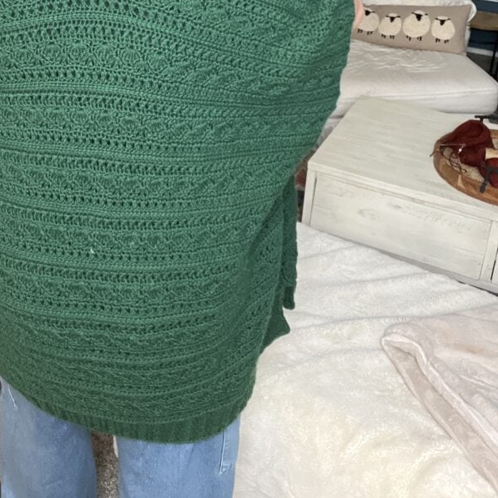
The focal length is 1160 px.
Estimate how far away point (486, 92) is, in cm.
443.1
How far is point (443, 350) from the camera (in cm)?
293.9
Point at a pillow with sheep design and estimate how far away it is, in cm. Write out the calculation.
Location: (415, 27)
Edges: (357, 26), (465, 28)
Size in pixels = sqrt((465 - 357)^2 + (28 - 26)^2) = 108 px
Physical size: about 43.9 cm
Depth = focal length * physical size / size in pixels = 1160 * 43.9 / 108 = 471.5 cm
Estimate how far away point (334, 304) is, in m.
3.138
